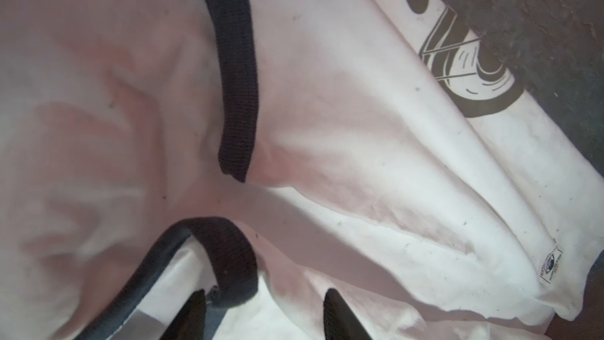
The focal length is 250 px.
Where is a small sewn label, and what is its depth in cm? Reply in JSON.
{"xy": [549, 267], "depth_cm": 27.1}
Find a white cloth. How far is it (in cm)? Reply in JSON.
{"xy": [410, 204], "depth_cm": 17.2}
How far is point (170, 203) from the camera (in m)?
0.126
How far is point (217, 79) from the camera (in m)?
0.121
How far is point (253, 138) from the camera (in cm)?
12.3
